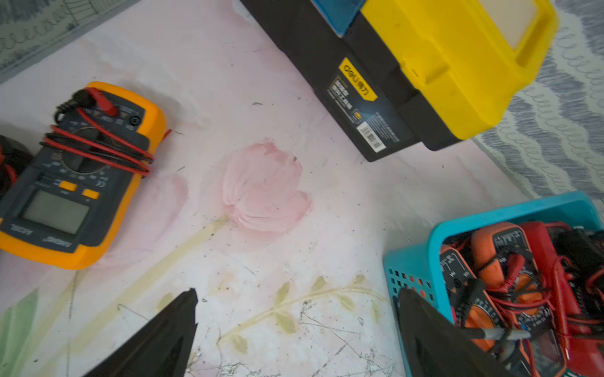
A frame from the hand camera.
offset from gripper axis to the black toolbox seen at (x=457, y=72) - Right by 12.7 cm; up by 8.6 cm
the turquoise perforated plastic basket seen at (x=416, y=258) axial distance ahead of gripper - 10.3 cm
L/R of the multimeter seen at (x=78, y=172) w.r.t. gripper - Left
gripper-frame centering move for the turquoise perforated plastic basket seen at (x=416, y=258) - Right by 12.5 cm; down by 7.9 cm
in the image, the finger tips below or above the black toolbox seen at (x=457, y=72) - Below
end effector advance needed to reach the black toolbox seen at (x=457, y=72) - 12.4 cm
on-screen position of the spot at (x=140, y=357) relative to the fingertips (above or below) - Below
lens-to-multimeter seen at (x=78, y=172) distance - 16.6 cm
